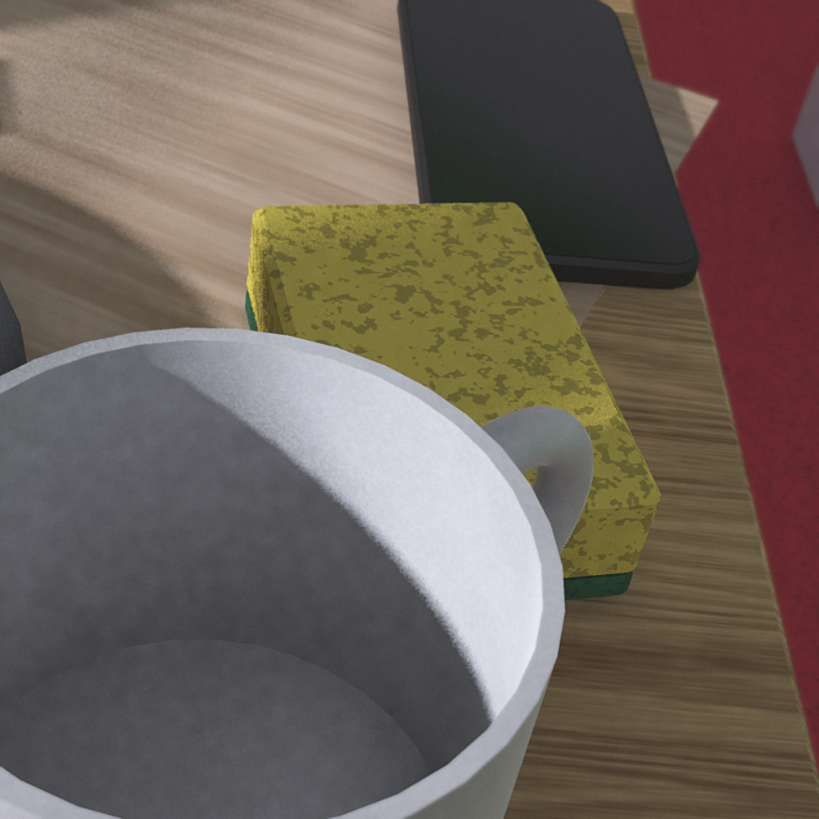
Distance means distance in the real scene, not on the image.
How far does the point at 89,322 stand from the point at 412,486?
13.6cm

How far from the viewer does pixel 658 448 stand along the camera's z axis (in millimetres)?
339

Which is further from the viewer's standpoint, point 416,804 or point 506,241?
point 506,241

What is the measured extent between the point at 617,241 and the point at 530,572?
0.636 ft

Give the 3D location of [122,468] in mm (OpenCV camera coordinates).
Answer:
(-47, 10, 239)

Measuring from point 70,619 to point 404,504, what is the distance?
65mm

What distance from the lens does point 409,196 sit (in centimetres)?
40.1

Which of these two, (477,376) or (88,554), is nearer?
(88,554)

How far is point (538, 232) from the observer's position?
38.2 cm

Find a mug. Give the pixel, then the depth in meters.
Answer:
[271,584], 0.263 meters

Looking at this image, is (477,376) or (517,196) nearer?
(477,376)

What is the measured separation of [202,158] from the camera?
15.76 inches

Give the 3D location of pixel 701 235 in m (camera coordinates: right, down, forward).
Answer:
(0.350, -0.209, 1.769)

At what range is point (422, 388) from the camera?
0.738 ft

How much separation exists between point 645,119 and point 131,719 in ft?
0.832

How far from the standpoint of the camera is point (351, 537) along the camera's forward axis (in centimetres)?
24.9

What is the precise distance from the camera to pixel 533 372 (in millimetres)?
306

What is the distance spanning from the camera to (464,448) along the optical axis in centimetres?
22.0
